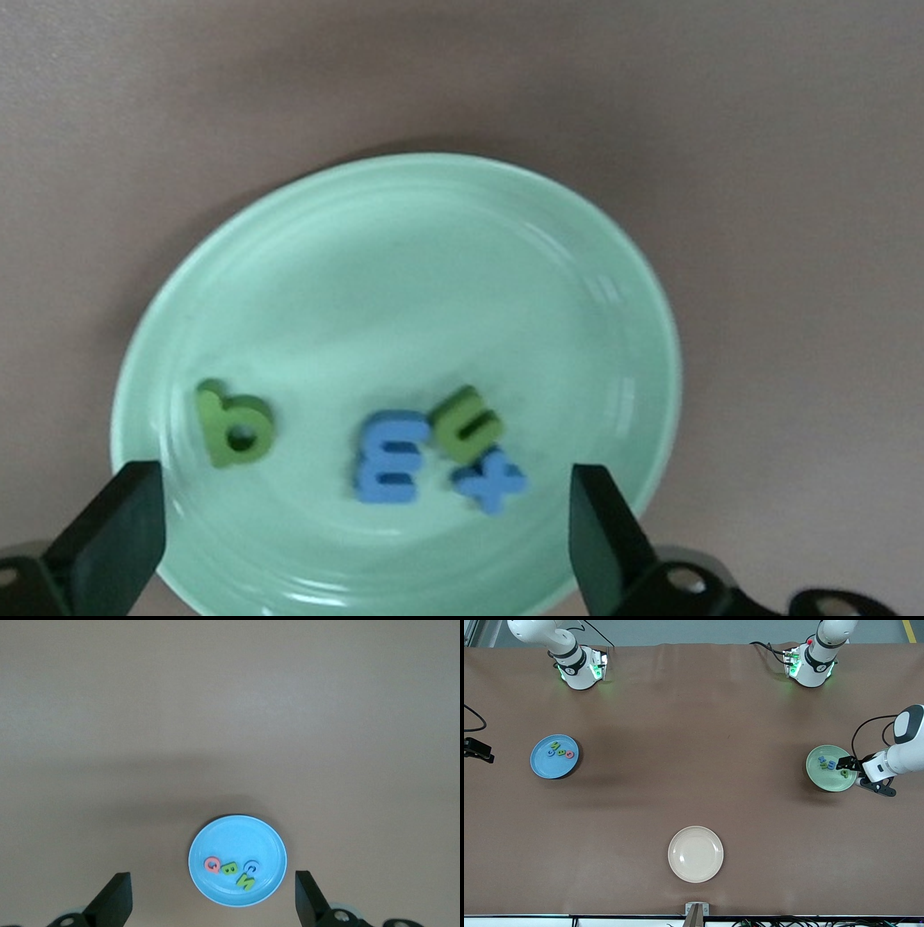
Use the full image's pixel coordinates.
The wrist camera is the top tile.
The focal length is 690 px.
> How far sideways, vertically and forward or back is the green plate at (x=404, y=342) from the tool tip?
0.3 inches to the right, 0.7 inches up, 3.7 inches forward
